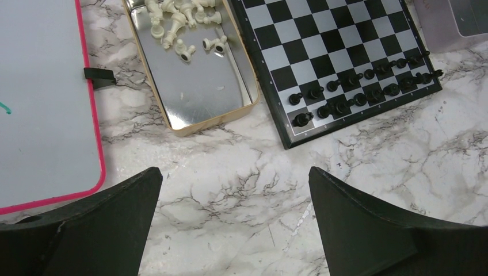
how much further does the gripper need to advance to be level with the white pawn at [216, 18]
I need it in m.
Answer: Around 0.272 metres
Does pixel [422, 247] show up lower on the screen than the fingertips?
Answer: Yes
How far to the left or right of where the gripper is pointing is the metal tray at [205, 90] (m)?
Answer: Left: 0.047 metres
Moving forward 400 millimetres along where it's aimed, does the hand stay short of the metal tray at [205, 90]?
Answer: No
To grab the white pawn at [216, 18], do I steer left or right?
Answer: Left
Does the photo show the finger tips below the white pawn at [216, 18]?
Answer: Yes
